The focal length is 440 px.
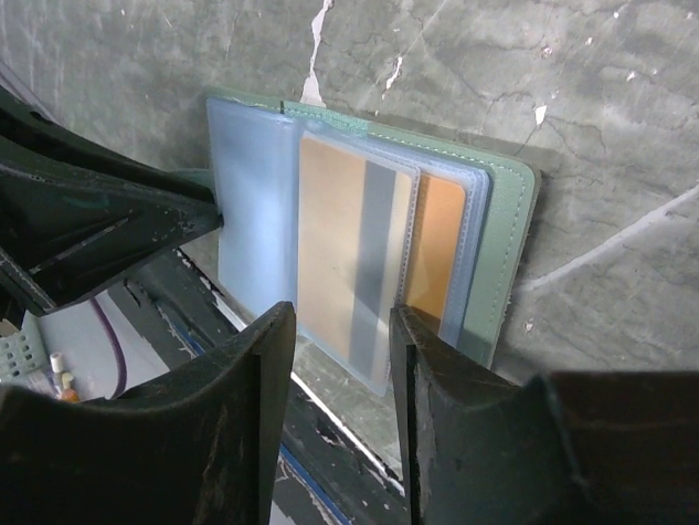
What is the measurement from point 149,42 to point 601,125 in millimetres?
225

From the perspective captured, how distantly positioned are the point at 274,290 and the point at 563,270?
0.128 m

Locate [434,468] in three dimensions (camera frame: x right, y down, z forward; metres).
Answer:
(0.012, 0.030, 0.063)

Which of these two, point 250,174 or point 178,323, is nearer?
point 250,174

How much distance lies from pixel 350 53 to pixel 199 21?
9.3 cm

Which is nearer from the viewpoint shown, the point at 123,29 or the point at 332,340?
the point at 332,340

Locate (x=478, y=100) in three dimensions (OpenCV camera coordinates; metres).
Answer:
(0.036, -0.046, 0.121)

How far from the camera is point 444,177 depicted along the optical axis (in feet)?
0.417

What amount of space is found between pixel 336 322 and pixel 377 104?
0.285 feet

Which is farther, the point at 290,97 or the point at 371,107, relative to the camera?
the point at 290,97

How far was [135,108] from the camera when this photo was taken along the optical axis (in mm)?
263

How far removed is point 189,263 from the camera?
274 millimetres

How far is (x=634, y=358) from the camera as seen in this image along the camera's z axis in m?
0.113

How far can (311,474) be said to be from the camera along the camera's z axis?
0.812 ft

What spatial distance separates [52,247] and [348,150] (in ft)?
0.431

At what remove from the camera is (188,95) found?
0.220m

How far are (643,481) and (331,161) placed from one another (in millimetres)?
140

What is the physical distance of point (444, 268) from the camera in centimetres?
13.6

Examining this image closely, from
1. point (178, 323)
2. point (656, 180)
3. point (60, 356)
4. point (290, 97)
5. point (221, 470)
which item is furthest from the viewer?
point (60, 356)

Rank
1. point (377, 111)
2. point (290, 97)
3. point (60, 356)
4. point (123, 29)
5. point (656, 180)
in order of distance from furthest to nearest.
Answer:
point (60, 356) → point (123, 29) → point (290, 97) → point (377, 111) → point (656, 180)

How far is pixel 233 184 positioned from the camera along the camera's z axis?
0.202 metres

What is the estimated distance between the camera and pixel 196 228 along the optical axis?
0.210 m

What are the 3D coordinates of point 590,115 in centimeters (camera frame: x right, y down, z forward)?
(5.9, -3.6, 10.3)
